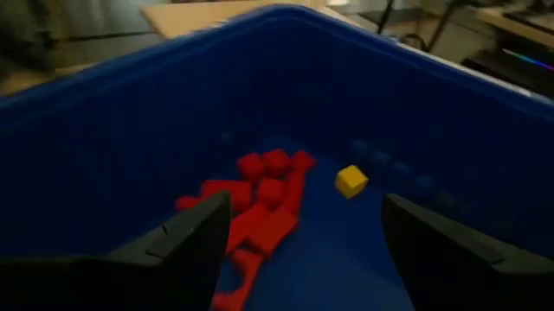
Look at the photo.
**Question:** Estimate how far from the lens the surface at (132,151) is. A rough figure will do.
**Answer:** The camera is 27 centimeters from the surface at (132,151).

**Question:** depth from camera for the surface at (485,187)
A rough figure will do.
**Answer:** Maybe 32 centimeters.

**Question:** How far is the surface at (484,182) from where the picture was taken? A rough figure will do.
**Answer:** 32 centimeters, roughly.

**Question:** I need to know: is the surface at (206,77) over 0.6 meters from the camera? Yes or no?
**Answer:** No.

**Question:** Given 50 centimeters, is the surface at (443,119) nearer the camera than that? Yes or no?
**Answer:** Yes.

